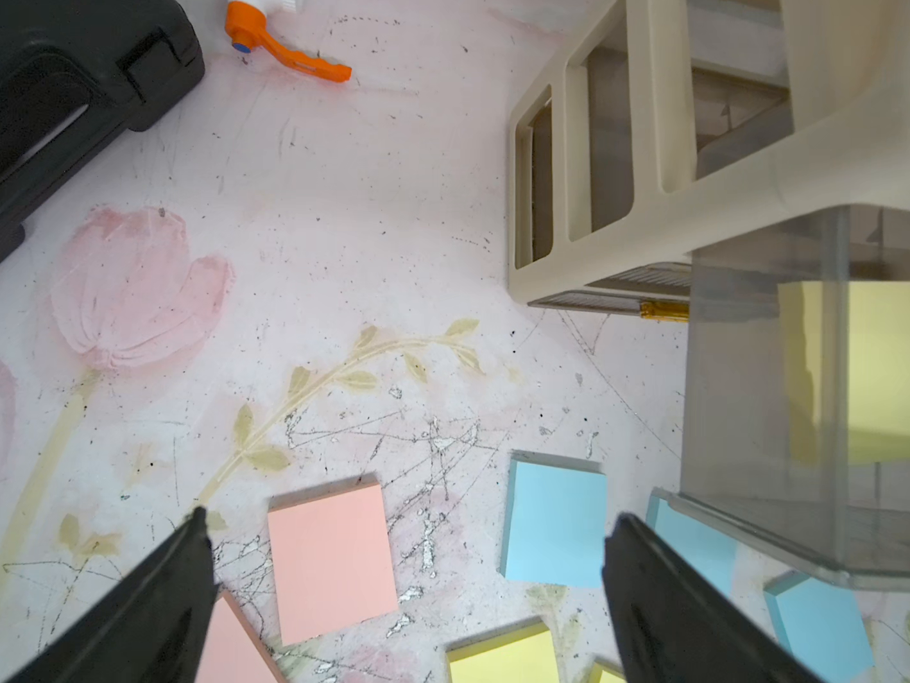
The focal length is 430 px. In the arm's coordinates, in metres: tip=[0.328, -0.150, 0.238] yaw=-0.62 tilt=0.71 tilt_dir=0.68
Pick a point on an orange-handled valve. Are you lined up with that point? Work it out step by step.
Orange-handled valve: pixel (246, 20)
Going straight down, the gripper lands at: (342, 440)
Error right in the picture ≈ -0.078 m
Error up in the picture ≈ 0.278 m
Picture right, in the arm's axes = (cos(yaw), sin(yaw)) = (cos(-0.62), sin(-0.62)) = (0.814, -0.581)
Picture up, in the arm's axes = (-sin(yaw), cos(yaw)) = (0.581, 0.814)
Move = error right × picture right + error up × picture up = -0.078 × (0.814, -0.581) + 0.278 × (0.581, 0.814) = (0.098, 0.272) m
Target = tip + move = (0.328, -0.150) + (0.098, 0.272) = (0.426, 0.122) m
Length of the move = √(0.098² + 0.272²) = 0.289 m
Lined up (within 0.02 m)? 0.289 ≥ 0.02, so no
